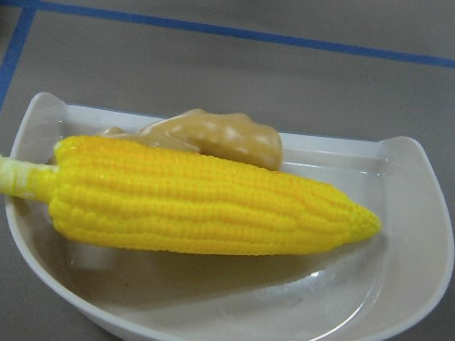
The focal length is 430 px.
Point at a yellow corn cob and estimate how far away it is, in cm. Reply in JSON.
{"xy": [114, 192], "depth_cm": 18.0}
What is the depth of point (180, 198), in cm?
18.7
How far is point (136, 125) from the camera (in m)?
0.278
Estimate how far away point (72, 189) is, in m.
0.177
